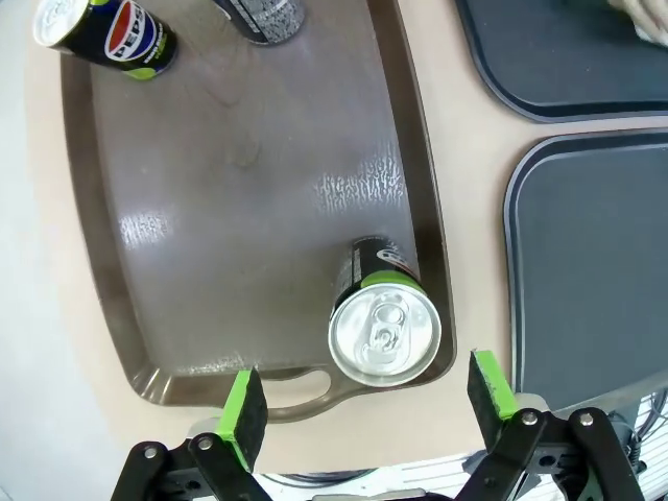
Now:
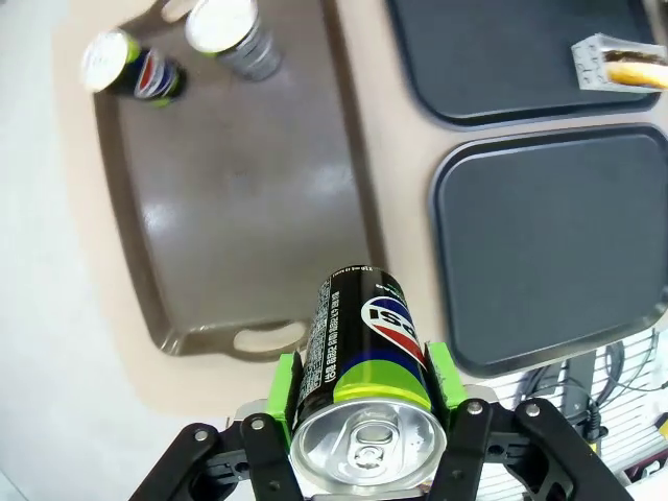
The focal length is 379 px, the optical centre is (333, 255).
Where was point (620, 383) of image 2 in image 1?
[662, 415]
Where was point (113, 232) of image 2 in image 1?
[84, 243]
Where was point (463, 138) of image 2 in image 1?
[547, 131]
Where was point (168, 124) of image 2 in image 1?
[154, 104]
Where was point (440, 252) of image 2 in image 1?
[512, 279]
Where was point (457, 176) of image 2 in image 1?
[536, 178]
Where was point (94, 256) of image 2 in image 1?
[63, 272]
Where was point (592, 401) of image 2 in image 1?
[634, 435]
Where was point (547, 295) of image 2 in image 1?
[624, 330]
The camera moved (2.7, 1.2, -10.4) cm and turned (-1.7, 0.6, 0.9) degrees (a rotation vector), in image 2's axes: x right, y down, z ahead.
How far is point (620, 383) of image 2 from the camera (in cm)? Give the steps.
Same point in image 1: (662, 415)
Lens distortion: too large to triangulate
Estimated depth ≈ 56.4 cm
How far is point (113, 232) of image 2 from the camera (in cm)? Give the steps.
Same point in image 1: (84, 243)
Lens distortion: too large to triangulate
Estimated depth ≈ 41.0 cm
